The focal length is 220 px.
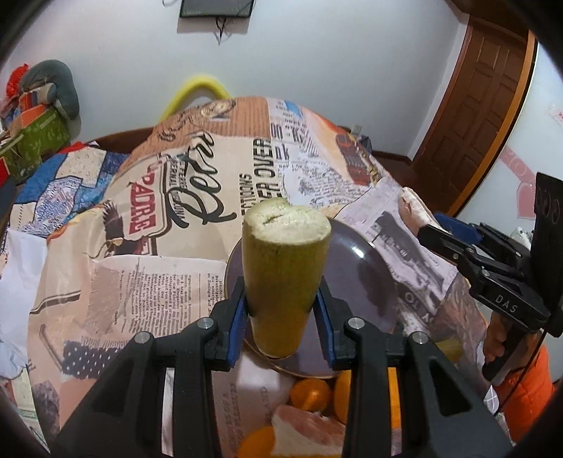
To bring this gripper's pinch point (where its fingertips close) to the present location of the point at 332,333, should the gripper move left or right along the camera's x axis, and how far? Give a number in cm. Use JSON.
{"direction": "right", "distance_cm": 1.9}

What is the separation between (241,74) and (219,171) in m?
1.10

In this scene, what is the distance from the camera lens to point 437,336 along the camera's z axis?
200 millimetres

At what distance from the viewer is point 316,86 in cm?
127.1

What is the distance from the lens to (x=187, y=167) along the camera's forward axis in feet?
1.12

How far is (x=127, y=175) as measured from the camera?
0.38 metres

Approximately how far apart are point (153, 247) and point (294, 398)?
8.10 inches

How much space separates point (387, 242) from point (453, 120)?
2086mm

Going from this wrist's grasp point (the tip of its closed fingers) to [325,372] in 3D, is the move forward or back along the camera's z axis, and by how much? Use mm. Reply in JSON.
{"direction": "forward", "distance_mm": 30}

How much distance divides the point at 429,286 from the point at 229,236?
0.29m

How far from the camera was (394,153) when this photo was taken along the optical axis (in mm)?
2001

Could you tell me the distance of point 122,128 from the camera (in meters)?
1.03

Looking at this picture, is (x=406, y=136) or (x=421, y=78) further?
(x=406, y=136)

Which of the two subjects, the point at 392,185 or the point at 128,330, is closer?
the point at 128,330

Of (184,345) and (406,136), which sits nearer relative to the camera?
(184,345)

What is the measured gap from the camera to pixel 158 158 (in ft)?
1.31

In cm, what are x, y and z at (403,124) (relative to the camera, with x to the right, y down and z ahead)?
(118.7, -101.3, 171.5)

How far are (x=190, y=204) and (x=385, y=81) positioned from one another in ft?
5.99

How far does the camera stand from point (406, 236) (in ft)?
1.06

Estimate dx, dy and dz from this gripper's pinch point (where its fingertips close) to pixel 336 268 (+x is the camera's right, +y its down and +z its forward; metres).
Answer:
(0.065, 0.014, 0.118)

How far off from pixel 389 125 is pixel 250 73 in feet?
4.45

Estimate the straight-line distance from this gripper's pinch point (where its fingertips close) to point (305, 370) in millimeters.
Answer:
98

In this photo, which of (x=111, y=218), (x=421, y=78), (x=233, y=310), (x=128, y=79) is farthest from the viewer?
(x=421, y=78)

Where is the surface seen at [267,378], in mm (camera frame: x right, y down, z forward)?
(-13, 131, 155)

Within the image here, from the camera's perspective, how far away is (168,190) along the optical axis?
0.30m

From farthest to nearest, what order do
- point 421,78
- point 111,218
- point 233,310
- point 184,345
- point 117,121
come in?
point 421,78 → point 117,121 → point 111,218 → point 233,310 → point 184,345

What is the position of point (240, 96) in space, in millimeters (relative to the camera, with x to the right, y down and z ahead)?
(-272, -846, 1195)
